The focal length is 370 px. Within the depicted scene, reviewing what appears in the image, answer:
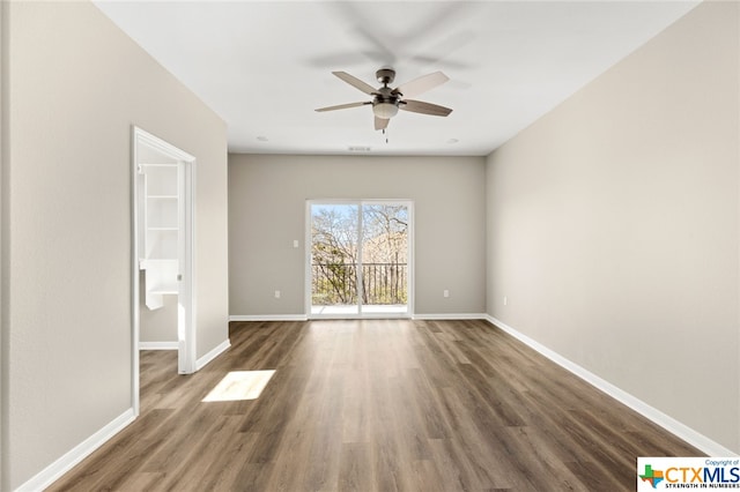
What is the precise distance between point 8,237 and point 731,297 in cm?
381

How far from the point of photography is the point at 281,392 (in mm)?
3172

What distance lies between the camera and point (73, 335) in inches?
83.6

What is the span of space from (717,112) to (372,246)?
4728mm

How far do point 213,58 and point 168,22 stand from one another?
49 cm

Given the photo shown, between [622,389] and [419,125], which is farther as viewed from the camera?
[419,125]

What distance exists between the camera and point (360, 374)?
11.8 ft

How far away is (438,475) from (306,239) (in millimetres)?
4666

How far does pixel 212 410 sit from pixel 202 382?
655 mm

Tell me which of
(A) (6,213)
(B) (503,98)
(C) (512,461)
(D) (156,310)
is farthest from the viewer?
(D) (156,310)

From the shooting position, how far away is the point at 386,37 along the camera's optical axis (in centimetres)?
268

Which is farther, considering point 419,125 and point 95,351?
point 419,125

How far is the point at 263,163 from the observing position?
6.24 metres

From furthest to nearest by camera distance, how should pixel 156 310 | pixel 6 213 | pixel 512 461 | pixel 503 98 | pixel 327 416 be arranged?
pixel 156 310 > pixel 503 98 > pixel 327 416 > pixel 512 461 > pixel 6 213

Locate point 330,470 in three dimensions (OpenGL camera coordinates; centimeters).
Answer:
(-22, -125, -207)

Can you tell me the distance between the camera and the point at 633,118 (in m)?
2.91

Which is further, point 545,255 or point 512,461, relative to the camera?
point 545,255

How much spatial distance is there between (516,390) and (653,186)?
1.93m

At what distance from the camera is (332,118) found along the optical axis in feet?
14.5

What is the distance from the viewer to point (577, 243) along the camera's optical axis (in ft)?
12.1

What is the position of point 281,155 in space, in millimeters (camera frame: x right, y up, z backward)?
(-1487, 1525, -6254)

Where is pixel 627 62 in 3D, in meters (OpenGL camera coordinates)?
(2.03, 1.45, -2.94)

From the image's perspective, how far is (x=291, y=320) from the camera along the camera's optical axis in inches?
243
